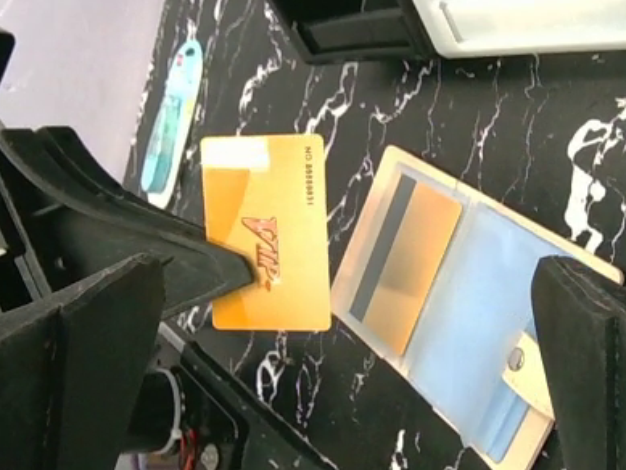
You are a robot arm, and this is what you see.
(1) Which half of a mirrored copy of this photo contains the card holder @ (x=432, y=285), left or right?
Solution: left
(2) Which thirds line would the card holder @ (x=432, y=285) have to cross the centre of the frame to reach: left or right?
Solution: left
